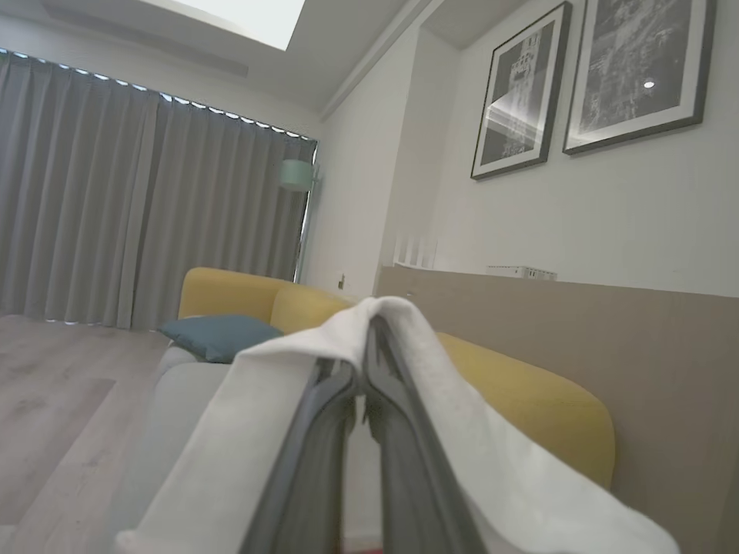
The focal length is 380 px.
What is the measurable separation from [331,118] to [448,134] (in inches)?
67.47

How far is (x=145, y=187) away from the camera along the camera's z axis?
3229mm

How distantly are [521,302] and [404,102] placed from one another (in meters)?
1.422

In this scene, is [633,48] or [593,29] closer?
[633,48]

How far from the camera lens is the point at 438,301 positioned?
146.2cm

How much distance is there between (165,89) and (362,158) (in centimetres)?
207.1

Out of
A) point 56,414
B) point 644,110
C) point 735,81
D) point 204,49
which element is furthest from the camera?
point 204,49

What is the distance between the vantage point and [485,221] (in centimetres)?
171.2

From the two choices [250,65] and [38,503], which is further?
[250,65]

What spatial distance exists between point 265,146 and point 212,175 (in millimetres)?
575

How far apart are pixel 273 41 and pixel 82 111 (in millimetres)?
1740

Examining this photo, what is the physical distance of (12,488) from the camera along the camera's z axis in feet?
3.321

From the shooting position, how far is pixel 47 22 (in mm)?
2880

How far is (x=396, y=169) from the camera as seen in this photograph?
2019 millimetres

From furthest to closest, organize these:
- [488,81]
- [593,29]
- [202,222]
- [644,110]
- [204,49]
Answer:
[202,222] → [204,49] → [488,81] → [593,29] → [644,110]

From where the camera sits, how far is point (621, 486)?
2.440 ft

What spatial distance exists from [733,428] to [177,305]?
11.934 ft

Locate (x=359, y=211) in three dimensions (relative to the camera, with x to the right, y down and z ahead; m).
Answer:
(-0.067, -0.417, 2.414)

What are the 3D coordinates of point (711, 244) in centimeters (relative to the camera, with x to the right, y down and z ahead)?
(83.2, -8.0, 91.3)

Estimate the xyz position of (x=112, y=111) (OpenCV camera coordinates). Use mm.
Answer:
(-2172, -1403, 3116)

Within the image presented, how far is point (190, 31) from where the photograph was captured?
110.83 inches

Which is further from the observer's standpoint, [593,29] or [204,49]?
[204,49]

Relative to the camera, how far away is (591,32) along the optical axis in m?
1.312
